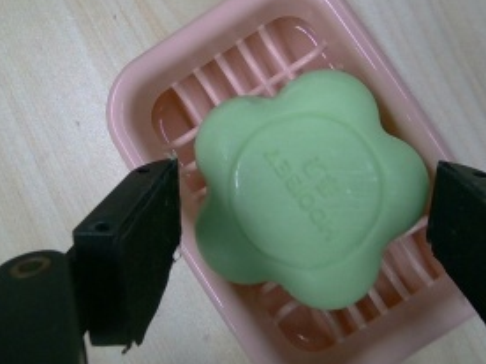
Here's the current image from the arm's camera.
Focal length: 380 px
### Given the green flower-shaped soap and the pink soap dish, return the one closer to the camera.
the green flower-shaped soap

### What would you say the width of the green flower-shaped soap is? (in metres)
0.057 meters

